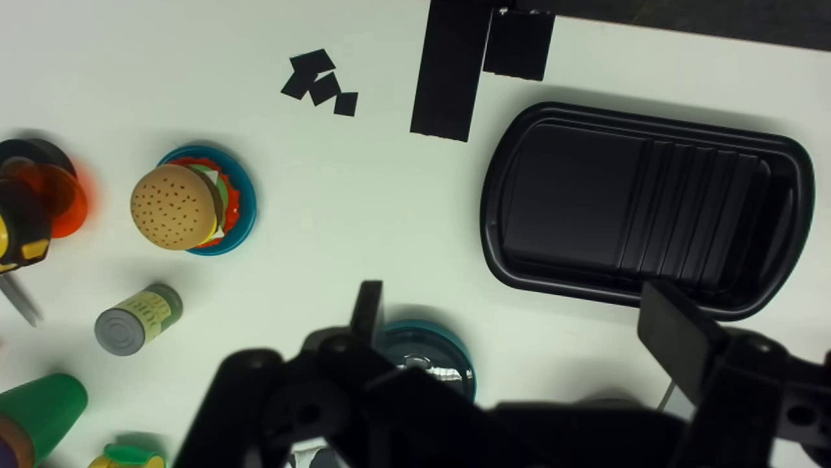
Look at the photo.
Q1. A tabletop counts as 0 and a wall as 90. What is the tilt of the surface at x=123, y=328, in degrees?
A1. 2

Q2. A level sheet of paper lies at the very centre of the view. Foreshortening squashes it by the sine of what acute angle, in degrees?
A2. 76

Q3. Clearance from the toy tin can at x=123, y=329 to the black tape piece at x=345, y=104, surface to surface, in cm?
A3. 22.5

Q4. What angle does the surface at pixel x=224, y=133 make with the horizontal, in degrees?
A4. 0

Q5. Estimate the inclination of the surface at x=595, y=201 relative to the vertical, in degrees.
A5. 89

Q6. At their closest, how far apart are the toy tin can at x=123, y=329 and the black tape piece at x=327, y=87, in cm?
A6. 21.8

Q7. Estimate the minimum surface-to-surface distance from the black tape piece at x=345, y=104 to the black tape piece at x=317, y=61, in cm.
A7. 2.1

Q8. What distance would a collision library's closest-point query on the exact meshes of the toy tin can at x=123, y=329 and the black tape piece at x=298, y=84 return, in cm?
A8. 20.9

